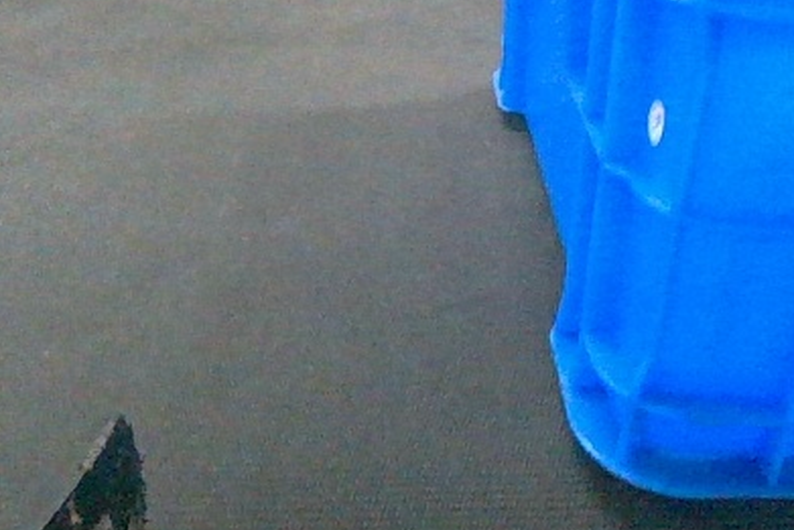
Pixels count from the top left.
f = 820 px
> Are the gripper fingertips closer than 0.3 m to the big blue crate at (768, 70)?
Yes
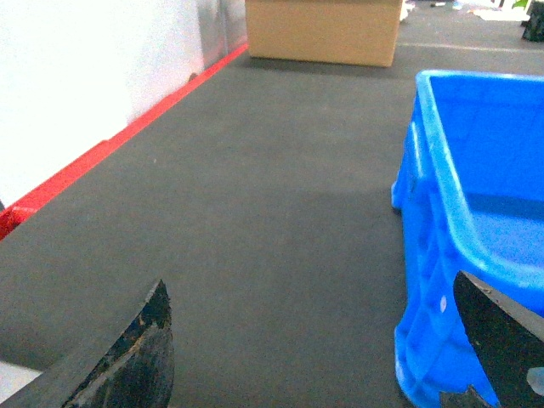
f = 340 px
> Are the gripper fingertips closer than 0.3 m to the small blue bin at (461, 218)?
Yes
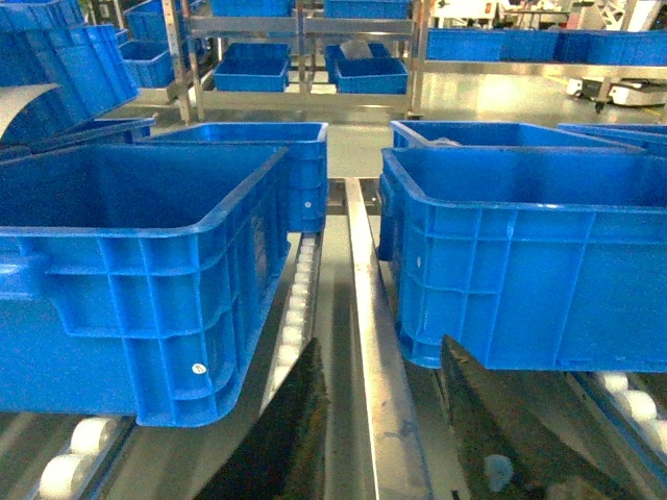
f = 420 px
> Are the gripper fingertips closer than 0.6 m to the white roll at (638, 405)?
Yes
